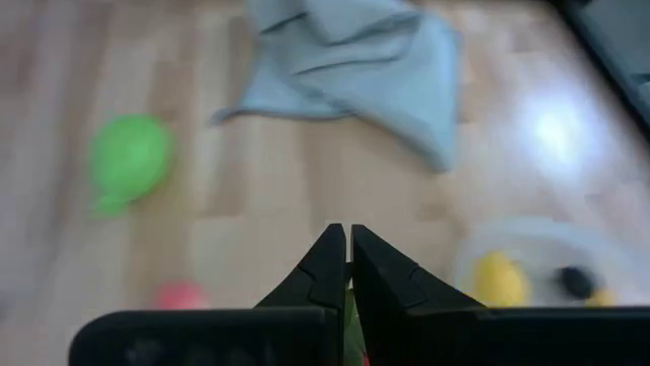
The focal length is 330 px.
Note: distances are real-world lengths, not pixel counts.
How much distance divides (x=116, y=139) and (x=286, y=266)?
148mm

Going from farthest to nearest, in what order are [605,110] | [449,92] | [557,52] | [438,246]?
[557,52], [605,110], [449,92], [438,246]

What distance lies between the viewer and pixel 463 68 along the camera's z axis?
14.21 inches

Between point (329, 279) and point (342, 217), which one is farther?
point (342, 217)

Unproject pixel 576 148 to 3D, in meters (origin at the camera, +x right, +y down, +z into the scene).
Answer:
(0.251, -0.033, 0.325)

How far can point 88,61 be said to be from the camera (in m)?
0.307

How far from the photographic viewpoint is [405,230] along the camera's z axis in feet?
0.866

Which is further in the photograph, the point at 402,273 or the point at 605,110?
the point at 605,110

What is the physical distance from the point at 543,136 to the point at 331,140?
21.5cm

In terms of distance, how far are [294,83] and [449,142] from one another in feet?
0.503

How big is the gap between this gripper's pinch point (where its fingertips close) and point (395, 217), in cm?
16.7

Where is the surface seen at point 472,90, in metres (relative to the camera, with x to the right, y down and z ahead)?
(0.157, -0.096, 0.347)

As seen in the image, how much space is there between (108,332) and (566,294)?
307 mm

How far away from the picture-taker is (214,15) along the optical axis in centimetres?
35.5

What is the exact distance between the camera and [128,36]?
0.328 metres

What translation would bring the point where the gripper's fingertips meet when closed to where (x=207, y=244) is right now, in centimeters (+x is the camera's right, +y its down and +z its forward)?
(-9.4, 2.6, 13.2)

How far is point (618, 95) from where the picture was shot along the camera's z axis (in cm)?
36.6

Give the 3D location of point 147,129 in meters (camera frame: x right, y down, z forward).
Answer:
(-0.127, -0.039, 0.239)

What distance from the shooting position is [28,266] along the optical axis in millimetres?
221

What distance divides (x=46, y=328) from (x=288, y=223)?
0.167m

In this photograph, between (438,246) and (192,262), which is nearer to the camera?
(192,262)

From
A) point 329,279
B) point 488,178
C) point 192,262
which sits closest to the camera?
point 329,279

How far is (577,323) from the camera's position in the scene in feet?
0.118

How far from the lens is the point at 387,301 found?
70mm

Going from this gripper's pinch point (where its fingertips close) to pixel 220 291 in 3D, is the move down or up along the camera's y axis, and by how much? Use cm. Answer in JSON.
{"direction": "down", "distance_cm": 5.6}

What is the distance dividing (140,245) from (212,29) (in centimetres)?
23.2

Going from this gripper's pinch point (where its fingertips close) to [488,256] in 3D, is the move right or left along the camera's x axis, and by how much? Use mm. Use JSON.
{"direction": "right", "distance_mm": 100}
